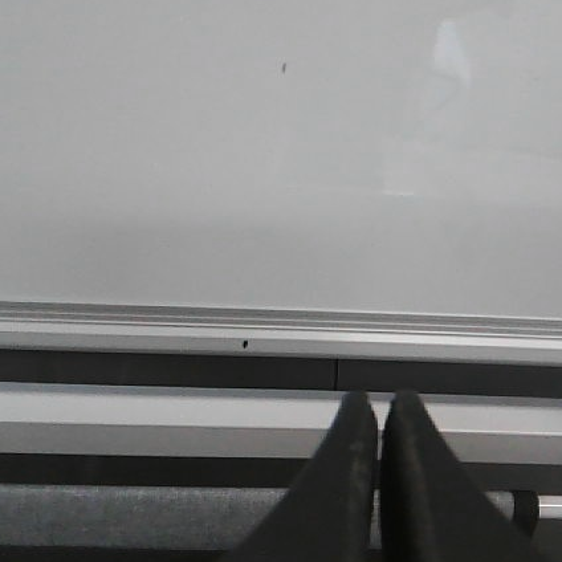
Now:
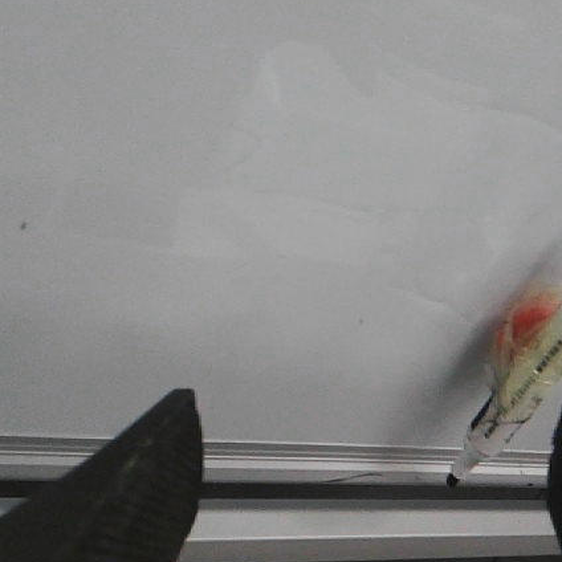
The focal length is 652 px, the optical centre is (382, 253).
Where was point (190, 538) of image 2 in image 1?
[452, 433]
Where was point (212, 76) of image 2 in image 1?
out of view
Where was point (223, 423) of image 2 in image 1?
[480, 294]
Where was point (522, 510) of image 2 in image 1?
out of view
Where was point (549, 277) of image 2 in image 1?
out of view
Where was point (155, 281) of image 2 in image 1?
[407, 123]
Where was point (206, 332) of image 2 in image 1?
[459, 182]
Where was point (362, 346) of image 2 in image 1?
out of view
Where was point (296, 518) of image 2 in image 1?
[561, 415]
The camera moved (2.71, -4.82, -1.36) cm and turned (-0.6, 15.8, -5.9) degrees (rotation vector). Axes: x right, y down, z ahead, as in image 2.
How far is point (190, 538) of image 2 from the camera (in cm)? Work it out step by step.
Match in image 1: (452, 433)
Lens distortion: small
Without the rotation = (452, 433) rotated by (0.6, -15.8, 5.9) degrees = (252, 425)
Shift in y = 425 - 538 = -113 px
Pixels from centre = 425 - 253 = 172 px
Depth = (focal length * move down - pixels from centre * move ahead) / shift = (652 * (-4.82) - 172 * (-1.36)) / (-113) = (-3142.64 - (-233.92)) / (-113) = -2908.72 / (-113) = 25.7 cm
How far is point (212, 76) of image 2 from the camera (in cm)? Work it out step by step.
Match in image 1: out of view, so can't triangulate
Estimated depth: about 16.2 cm
